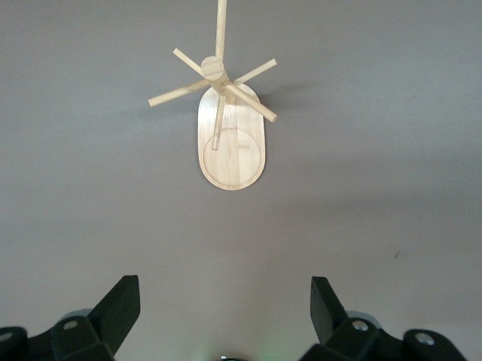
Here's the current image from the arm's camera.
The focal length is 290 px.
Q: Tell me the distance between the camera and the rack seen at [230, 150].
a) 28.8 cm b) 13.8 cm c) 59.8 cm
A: c
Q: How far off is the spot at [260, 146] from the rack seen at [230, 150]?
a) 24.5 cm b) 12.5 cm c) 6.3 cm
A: c
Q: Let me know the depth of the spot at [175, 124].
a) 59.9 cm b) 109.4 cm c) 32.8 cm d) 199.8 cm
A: a
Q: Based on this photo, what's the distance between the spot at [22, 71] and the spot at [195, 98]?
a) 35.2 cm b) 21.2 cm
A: a
